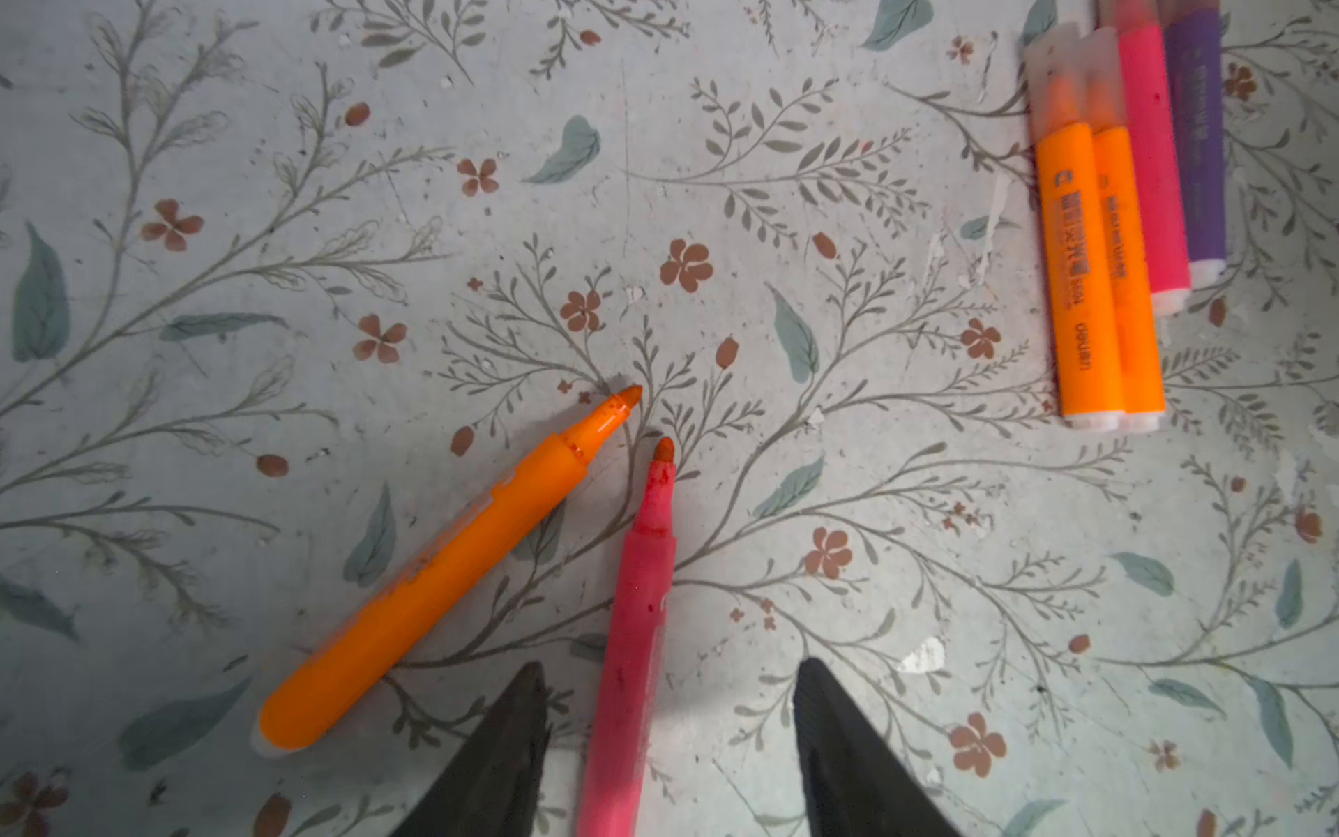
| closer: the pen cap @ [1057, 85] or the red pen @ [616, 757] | The red pen. |
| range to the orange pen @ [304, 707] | 11.1 centimeters. |
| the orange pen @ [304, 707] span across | 1.5 centimeters. |
